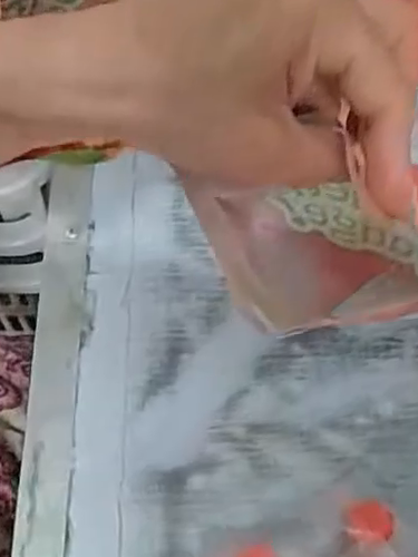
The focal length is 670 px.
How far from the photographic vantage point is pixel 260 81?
0.682ft

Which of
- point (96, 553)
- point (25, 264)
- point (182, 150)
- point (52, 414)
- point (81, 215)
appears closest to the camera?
point (182, 150)

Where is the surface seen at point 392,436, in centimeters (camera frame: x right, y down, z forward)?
(9.4, 8.0, 34.2)

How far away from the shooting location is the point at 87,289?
1.239 ft

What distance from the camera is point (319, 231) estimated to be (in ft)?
1.06

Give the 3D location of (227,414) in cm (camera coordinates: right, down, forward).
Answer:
(1.0, 7.1, 34.3)

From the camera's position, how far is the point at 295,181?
0.23 meters

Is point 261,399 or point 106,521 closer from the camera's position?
point 106,521

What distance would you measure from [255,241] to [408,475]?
13.9cm

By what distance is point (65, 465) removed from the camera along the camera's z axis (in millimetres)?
326

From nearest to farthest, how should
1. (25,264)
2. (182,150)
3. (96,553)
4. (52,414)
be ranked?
(182,150) < (96,553) < (52,414) < (25,264)

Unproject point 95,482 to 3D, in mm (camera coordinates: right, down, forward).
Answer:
(-56, 101, 323)

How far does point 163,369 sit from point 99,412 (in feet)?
0.13

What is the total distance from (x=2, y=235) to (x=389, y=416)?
0.29 metres

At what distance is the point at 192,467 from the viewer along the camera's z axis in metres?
0.33

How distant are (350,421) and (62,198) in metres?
0.21

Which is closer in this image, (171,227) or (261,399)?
(261,399)

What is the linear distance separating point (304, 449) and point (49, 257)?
0.18 m

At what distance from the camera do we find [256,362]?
35.7cm

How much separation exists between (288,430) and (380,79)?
184mm

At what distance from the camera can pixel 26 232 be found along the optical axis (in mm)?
477

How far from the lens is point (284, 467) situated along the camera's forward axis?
332 mm
